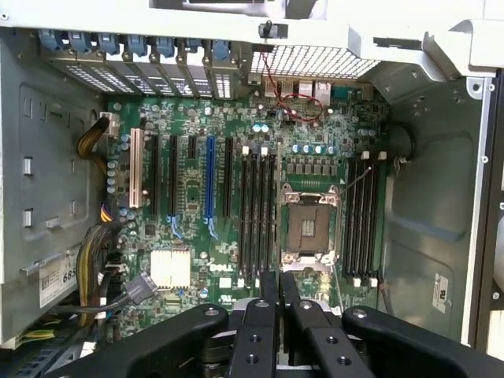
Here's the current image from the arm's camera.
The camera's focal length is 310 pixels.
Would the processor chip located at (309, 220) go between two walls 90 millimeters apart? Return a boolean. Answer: True
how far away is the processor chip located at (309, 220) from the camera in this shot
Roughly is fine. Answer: Around 14 inches
